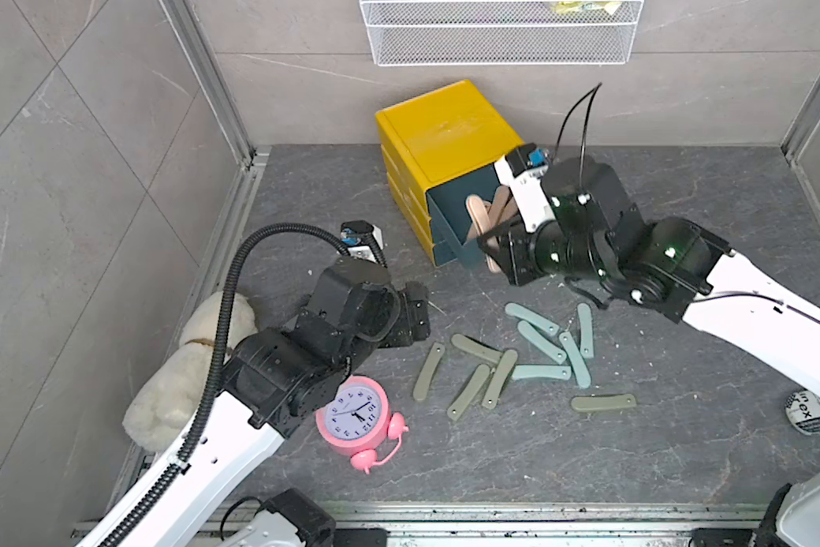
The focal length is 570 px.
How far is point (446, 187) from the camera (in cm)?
87.8
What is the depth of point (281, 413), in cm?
46.9
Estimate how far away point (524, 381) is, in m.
0.907
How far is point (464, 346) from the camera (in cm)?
94.8
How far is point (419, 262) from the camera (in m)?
1.050
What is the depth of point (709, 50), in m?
1.079
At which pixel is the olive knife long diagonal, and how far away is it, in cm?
(508, 361), 91.9 cm
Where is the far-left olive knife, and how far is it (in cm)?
(419, 389), 89.3 cm
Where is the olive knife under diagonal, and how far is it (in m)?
(457, 408), 0.878 m
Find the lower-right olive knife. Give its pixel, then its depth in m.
(583, 402), 0.882 m
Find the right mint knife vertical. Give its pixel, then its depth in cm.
(584, 312), 97.7 cm
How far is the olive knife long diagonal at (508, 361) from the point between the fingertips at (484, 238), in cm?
29.6
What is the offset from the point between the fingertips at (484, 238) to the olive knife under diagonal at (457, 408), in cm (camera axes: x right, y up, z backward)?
-4.2, -27.0, -16.4
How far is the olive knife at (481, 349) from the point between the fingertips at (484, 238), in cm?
29.9
